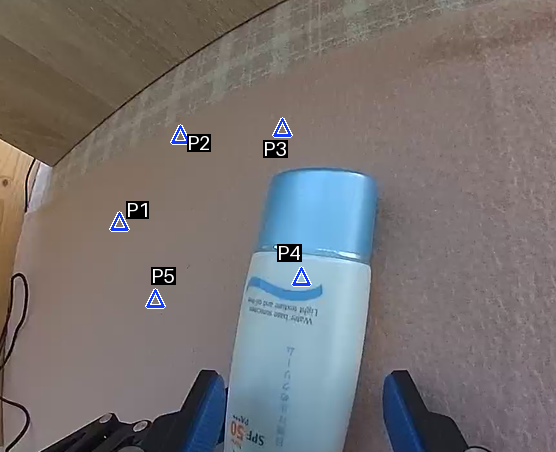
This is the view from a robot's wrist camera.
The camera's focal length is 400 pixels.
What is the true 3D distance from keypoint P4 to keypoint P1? approx. 19.1 cm
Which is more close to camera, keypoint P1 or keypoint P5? keypoint P5
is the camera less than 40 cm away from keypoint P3 yes
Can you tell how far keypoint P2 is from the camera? approx. 24.8 cm
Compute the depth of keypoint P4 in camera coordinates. approx. 12.0 cm
